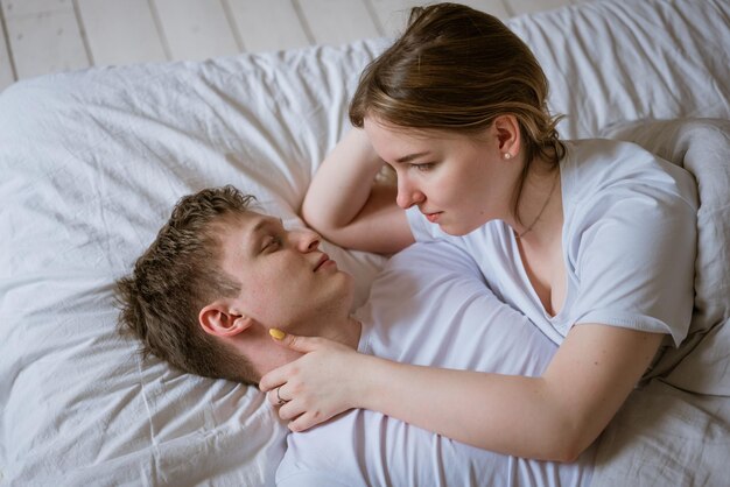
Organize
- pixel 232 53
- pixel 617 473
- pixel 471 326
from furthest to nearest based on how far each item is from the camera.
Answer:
pixel 232 53, pixel 471 326, pixel 617 473

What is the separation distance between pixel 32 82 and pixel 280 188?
57cm

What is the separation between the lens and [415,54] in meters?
1.05

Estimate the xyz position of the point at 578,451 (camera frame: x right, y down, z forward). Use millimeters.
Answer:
(290, 282, 1042)

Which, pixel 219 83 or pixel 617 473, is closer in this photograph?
pixel 617 473

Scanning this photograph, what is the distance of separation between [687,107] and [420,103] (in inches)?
31.8

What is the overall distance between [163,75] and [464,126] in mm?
782

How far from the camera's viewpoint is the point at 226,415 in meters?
1.18

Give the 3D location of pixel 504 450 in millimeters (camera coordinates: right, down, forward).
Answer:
(191, 283, 1052)

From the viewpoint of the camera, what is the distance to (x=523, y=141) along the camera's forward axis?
44.8 inches

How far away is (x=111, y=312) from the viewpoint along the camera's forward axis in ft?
4.16

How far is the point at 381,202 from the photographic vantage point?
1461 mm

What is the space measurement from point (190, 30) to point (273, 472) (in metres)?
1.36

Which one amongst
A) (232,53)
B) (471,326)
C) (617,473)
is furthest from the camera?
(232,53)

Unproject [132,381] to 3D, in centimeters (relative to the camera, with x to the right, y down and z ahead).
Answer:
(-36, 21, 119)

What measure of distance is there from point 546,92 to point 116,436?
0.82m

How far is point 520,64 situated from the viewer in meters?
1.10

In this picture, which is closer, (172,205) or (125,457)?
(125,457)

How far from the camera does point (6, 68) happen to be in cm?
202

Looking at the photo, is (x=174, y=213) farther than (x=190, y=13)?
No

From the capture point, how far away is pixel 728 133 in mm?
1220

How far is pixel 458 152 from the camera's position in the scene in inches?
42.6

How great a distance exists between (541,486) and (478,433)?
0.13 m
